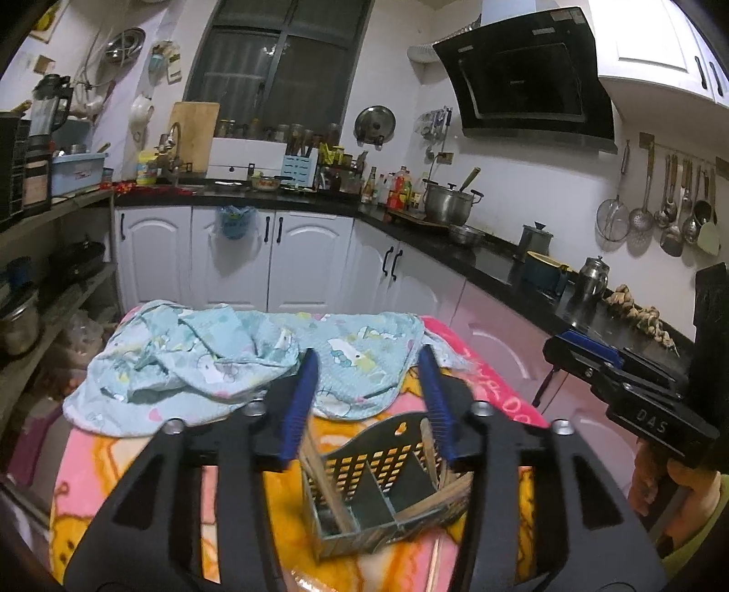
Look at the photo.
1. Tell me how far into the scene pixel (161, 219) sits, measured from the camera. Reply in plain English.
Depth: 1.01 meters.
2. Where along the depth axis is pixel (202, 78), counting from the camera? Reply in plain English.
It's 1.28 meters away.
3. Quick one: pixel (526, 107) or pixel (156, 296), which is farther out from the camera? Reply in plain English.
Looks like pixel (156, 296).
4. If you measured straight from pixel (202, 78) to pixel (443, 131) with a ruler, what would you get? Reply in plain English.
1.70 meters
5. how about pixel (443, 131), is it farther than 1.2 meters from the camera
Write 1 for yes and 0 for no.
1
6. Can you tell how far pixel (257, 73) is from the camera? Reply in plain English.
Depth: 1.42 meters.
